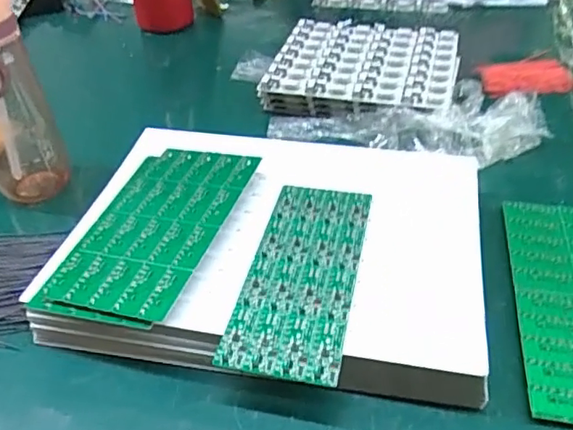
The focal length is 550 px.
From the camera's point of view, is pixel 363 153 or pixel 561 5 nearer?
pixel 363 153

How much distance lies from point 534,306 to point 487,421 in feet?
0.338

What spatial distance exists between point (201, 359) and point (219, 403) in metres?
0.034

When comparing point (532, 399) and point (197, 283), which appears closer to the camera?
point (532, 399)

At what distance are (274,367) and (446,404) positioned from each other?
118 millimetres

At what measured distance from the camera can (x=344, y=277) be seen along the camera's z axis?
0.400 m

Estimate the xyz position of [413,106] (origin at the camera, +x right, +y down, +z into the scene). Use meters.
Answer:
(0.134, -0.115, 0.580)

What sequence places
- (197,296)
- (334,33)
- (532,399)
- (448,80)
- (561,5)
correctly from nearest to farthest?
1. (532,399)
2. (197,296)
3. (448,80)
4. (334,33)
5. (561,5)

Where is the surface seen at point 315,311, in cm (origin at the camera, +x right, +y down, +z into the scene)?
(2.0, 6.7, 37.9)

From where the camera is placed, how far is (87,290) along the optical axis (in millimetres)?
387

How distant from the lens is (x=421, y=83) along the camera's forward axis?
60.2 centimetres

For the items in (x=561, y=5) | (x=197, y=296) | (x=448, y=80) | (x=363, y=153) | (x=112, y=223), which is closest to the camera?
(x=197, y=296)

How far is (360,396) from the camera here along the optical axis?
37.1cm

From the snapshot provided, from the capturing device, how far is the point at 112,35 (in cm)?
88.2

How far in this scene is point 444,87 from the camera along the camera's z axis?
0.590m

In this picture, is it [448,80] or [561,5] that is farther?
[561,5]

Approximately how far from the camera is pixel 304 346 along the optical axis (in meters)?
0.357

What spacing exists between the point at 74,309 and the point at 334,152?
0.270m

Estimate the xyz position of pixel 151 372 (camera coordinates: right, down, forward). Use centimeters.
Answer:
(-9.7, 11.4, 39.4)

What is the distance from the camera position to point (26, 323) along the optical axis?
0.424m

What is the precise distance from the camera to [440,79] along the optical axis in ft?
1.981

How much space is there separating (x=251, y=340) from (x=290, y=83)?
13.84 inches

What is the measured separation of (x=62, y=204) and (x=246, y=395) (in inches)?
11.35
